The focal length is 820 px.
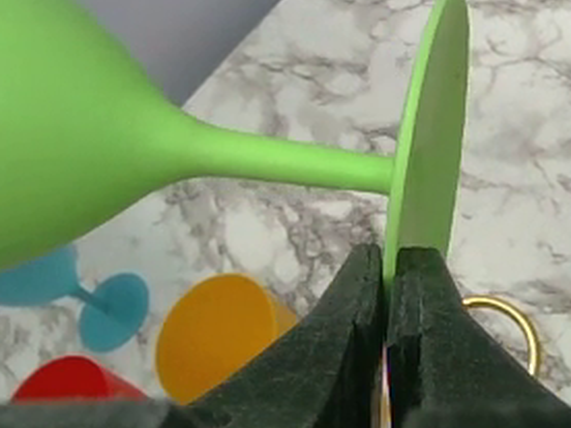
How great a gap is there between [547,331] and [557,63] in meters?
0.240

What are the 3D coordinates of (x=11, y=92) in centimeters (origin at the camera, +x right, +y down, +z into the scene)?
(-5.0, -2.3, 16.1)

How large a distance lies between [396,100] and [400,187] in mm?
605

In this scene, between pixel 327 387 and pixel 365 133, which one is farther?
pixel 365 133

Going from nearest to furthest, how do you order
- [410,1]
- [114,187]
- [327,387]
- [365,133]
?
[327,387] < [114,187] < [365,133] < [410,1]

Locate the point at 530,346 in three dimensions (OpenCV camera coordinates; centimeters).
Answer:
(16.9, 9.2, 54.8)

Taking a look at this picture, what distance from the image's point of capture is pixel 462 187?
650mm

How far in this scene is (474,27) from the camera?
72.6cm

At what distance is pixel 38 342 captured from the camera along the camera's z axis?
80.6 cm

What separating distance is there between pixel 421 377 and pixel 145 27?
0.813 meters

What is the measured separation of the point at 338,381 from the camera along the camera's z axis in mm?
87

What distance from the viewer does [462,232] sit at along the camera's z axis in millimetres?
631

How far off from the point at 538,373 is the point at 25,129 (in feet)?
1.518

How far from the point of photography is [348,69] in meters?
0.779

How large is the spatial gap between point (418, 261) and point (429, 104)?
34mm

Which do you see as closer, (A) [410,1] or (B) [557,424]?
(B) [557,424]

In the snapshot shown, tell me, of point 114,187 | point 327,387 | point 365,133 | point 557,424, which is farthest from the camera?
point 365,133

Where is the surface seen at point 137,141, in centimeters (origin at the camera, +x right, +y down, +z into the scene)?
(-2.8, -1.5, 16.8)

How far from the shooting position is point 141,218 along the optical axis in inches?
32.26

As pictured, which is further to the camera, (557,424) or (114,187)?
(114,187)

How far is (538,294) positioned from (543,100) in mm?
175

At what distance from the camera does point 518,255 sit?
23.50 inches

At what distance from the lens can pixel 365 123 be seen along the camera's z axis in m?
0.735
